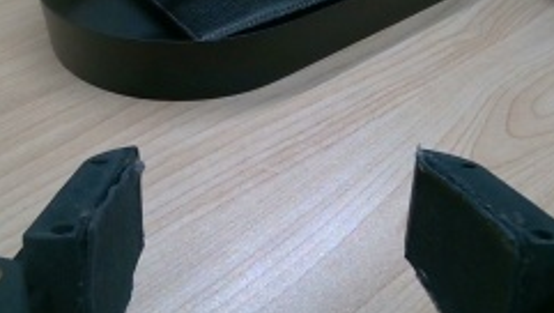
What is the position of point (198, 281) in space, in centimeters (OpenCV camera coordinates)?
(-2.5, 4.0, 15.9)

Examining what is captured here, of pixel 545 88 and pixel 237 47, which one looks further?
pixel 545 88

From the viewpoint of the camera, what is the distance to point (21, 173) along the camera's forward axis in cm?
18.7

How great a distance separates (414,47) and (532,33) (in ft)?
0.238

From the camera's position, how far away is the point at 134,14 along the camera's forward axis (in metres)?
0.280

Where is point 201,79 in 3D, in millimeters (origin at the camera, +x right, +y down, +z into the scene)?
(-34, -34, 221)

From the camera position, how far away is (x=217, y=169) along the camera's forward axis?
0.197 m

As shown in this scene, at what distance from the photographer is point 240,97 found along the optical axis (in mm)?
232

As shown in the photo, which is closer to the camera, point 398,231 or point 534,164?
point 398,231

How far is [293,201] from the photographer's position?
188mm

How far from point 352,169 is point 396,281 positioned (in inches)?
2.06

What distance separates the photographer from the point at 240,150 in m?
0.206

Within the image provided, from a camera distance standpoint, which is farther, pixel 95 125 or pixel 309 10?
pixel 309 10

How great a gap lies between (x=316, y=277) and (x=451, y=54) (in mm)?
163

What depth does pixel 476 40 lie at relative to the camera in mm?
285

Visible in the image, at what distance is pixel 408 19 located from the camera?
0.297 metres

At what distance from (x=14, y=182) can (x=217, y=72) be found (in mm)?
96
